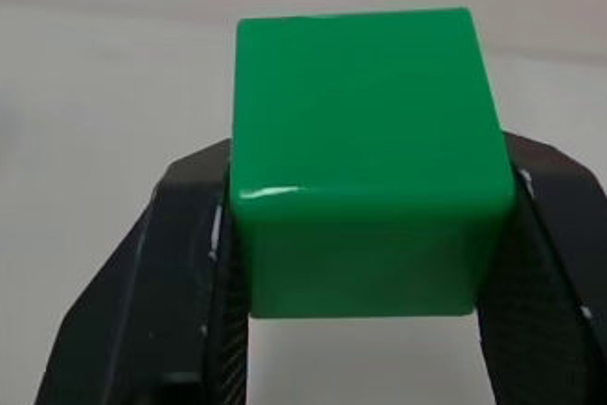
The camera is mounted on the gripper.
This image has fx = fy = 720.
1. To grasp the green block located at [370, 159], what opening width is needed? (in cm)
2.9 centimeters.
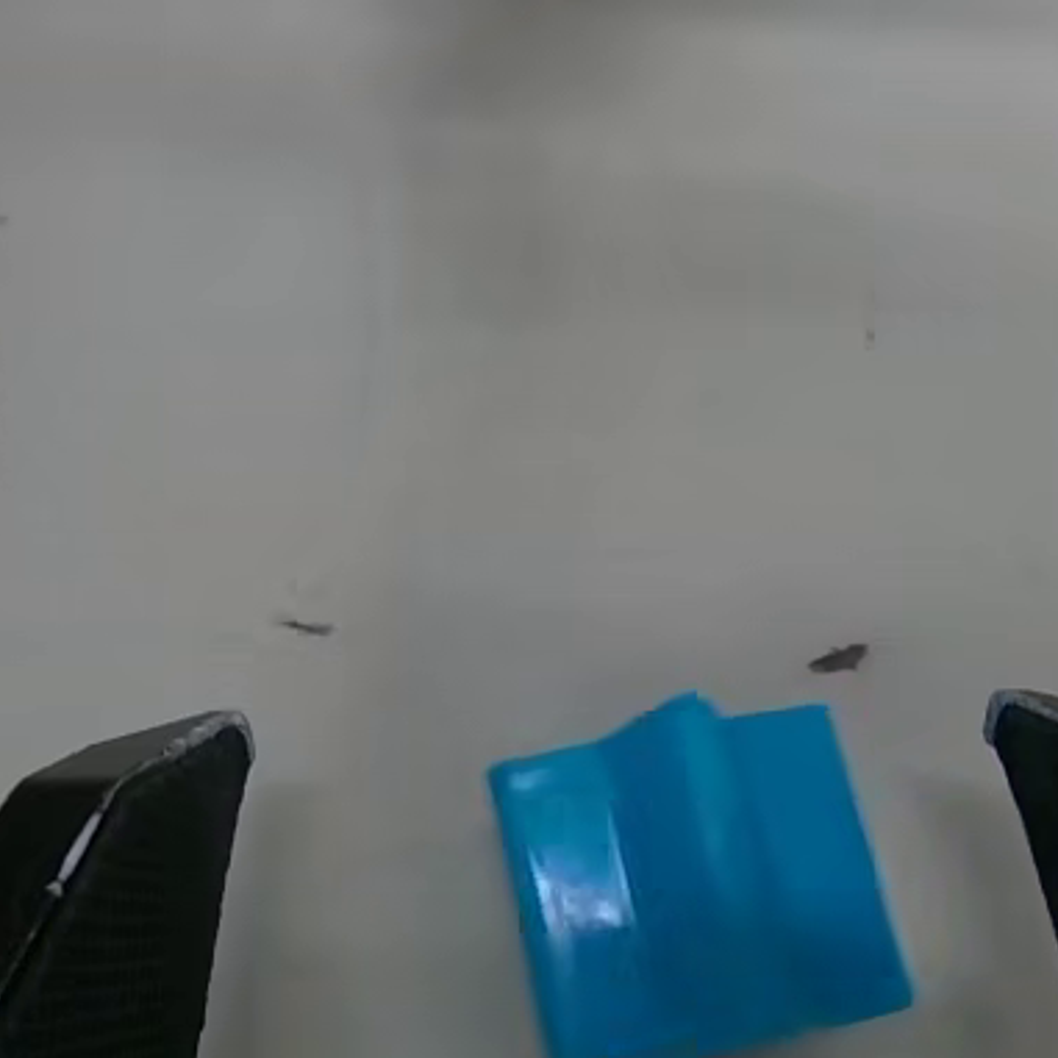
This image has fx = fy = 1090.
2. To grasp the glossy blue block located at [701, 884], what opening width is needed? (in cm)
3.1 centimeters.
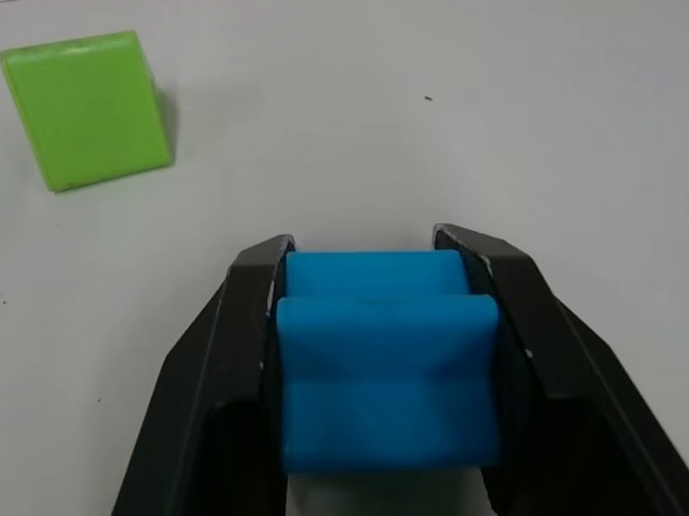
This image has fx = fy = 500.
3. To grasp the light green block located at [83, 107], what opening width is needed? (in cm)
3.3 centimeters.
